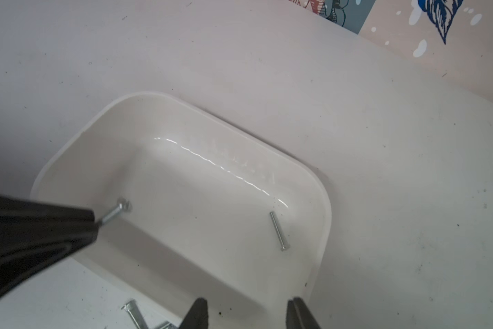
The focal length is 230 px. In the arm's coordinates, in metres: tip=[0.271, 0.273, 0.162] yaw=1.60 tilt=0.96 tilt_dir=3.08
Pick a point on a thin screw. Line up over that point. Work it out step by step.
Thin screw: pixel (122, 206)
Going straight down, the gripper lands at: (225, 309)
Gap right in the image ≈ -0.119 m
Gap up in the image ≈ 0.094 m
Image right, in the arm's axes = (cos(yaw), sin(yaw)) = (cos(1.60), sin(1.60)) = (-0.029, 1.000)
Image up, in the arm's axes = (-sin(yaw), cos(yaw)) = (-1.000, -0.029)
Move = gap right × image right + gap up × image up = -0.119 × (-0.029, 1.000) + 0.094 × (-1.000, -0.029) = (-0.091, -0.122) m
Goal = tip + move = (0.271, 0.273) + (-0.091, -0.122) = (0.180, 0.151) m
Distance to move = √((-0.091)² + (-0.122)²) = 0.152 m
Already lined up (within 0.02 m)? 0.152 ≥ 0.02, so no
